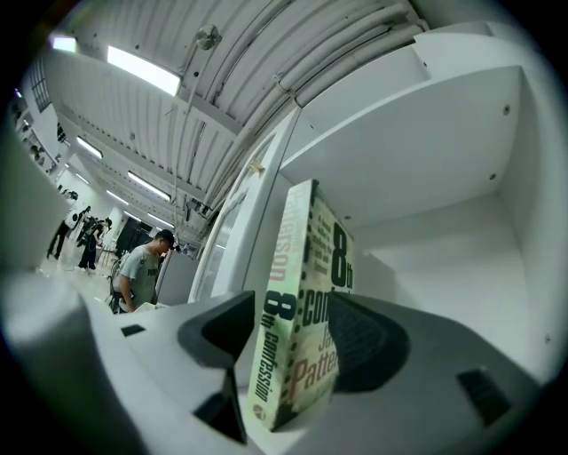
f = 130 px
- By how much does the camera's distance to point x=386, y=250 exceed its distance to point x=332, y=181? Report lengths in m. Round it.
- Approximately 0.04 meters
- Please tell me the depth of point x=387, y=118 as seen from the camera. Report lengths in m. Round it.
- Approximately 0.10 meters
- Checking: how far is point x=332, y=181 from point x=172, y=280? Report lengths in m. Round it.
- Approximately 2.48 meters
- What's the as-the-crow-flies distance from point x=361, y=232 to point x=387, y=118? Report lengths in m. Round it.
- Approximately 0.25 meters
